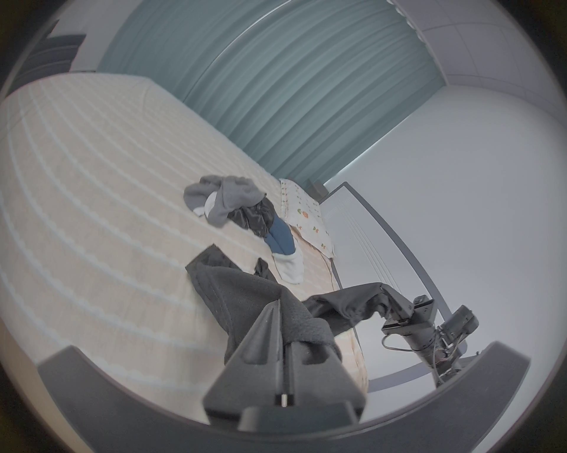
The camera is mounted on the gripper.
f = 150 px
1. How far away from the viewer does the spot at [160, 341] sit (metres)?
0.171 m
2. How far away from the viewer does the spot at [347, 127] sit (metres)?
1.326 m
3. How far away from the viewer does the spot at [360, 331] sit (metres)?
0.593 m
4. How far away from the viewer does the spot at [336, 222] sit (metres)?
1.151 m
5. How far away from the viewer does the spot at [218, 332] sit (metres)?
0.260 m
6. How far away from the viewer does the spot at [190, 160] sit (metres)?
0.533 m
